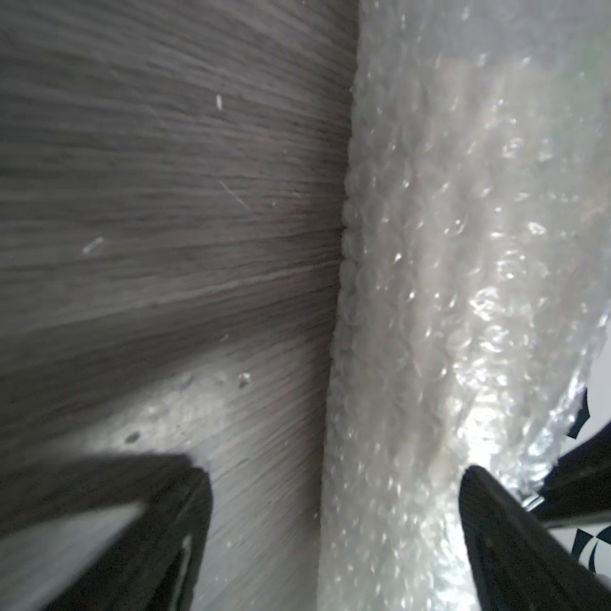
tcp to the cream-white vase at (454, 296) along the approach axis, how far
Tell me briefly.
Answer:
1.7 cm forward.
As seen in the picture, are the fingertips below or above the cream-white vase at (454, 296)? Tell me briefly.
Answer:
The fingertips appear below the cream-white vase at (454, 296) in the picture.
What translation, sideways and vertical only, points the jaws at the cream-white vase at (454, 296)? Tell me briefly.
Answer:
Shift 3.4 cm right and 4.8 cm up.
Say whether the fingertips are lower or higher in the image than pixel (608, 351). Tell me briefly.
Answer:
In the image, the fingertips appear lower than pixel (608, 351).
